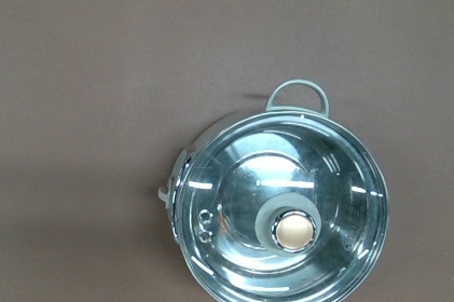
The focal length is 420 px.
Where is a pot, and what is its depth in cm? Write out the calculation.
Location: (276, 197)
Opposite edges: (189, 266), (371, 156)
Span in the image = √((371 − 189)² + (266 − 156)²) = 213 px
True span ≈ 23.6 cm
Distance from the camera = focal length × true span / span in the image = 420 × 23.6 / 213 = 46.5 cm
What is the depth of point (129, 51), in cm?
56.0
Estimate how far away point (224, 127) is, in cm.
46.3
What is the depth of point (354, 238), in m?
0.505
